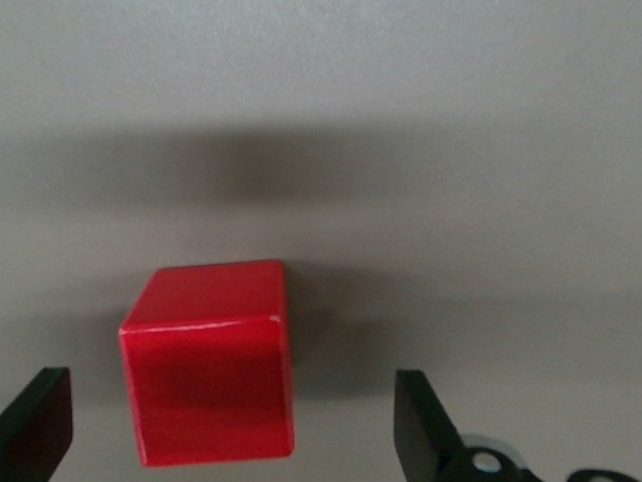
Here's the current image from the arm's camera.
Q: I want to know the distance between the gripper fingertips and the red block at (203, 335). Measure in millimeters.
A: Approx. 17 mm.
